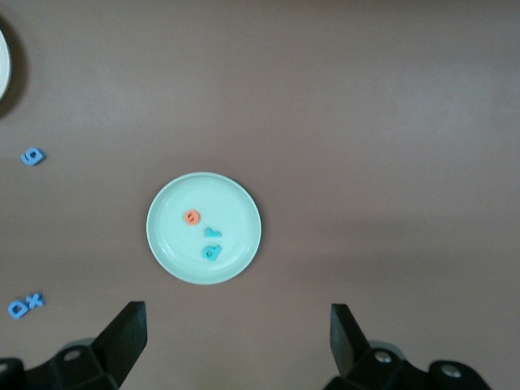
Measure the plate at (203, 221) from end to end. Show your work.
Physical span ≈ 19.8 cm
Endpoints: (146, 228), (261, 228)
Apparent span = 261 − 146 = 115 px
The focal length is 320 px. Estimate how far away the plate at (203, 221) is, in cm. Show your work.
Depth = focal length × physical span ÷ apparent span = 320 × 19.8 ÷ 115 = 55.1 cm
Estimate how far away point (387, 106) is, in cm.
55.1
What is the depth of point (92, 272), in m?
0.575
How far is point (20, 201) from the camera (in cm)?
55.0
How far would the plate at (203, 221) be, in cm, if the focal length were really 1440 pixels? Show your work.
Depth = focal length × physical span ÷ apparent span = 1440 × 19.8 ÷ 115 = 247.9 cm
